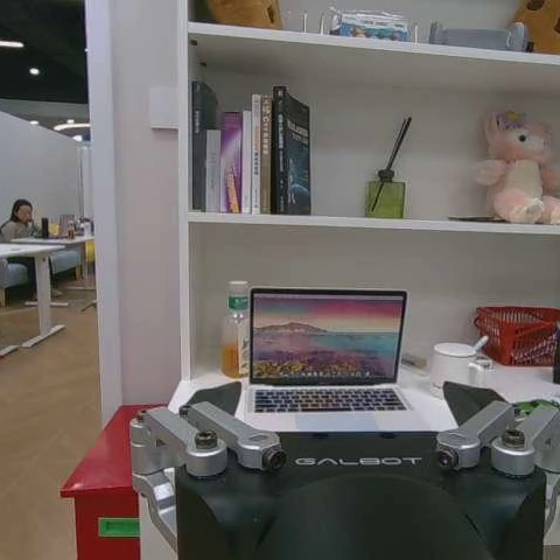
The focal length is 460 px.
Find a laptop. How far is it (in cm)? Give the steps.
Pixel: (324, 344)
Endpoints: (251, 359), (399, 359)
Span in pixels = 399 - 251 = 148 px
Actual span ~ 29.4 cm
Depth = focal length * actual span / span in pixels = 460 * 29.4 / 148 = 91.4 cm
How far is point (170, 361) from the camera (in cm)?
118.5
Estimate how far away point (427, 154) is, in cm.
116.3
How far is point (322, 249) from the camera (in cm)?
117.2
